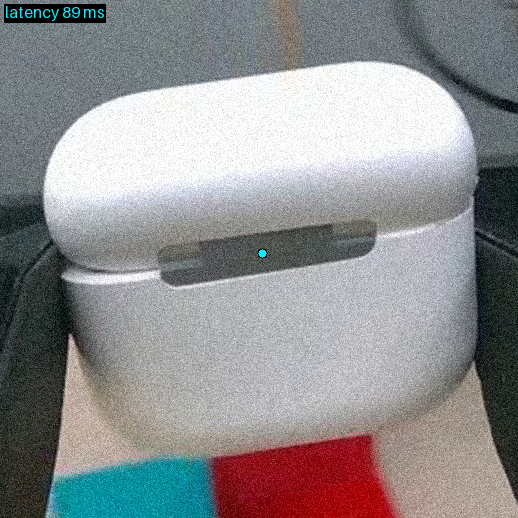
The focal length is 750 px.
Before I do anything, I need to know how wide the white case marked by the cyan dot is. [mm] Around 47 millimeters, I'd say.
